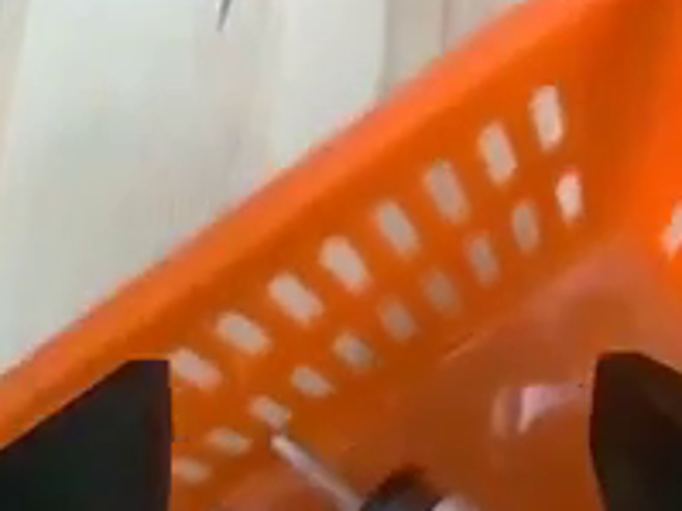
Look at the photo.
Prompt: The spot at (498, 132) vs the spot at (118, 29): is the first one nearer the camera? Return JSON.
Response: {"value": true}

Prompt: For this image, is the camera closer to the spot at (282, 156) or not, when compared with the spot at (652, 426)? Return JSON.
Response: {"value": false}

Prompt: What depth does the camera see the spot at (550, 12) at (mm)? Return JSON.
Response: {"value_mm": 114}

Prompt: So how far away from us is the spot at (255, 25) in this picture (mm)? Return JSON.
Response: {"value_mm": 187}

